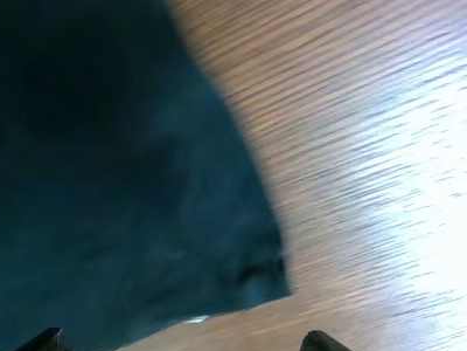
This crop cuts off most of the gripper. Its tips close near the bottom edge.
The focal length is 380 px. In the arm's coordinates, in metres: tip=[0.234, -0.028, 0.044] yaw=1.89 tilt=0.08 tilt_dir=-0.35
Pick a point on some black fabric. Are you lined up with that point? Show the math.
Black fabric: at (40, 200)
Where the gripper would land: (191, 231)
Gap right in the image ~ -0.056 m
Gap up in the image ~ 0.011 m
Image right, in the arm's axes = (cos(yaw), sin(yaw)) = (cos(1.89), sin(1.89)) = (-0.314, 0.949)
Image up, in the arm's axes = (-sin(yaw), cos(yaw)) = (-0.949, -0.314)
Move = gap right * image right + gap up * image up = -0.056 * (-0.314, 0.949) + 0.011 * (-0.949, -0.314) = (0.007, -0.057) m
New position = tip + move = (0.234, -0.028) + (0.007, -0.057) = (0.241, -0.085) m
Length of the move = sqrt(0.007**2 + (-0.057)**2) = 0.057 m
Lined up (within 0.02 m)? 0.057 >= 0.02, so no
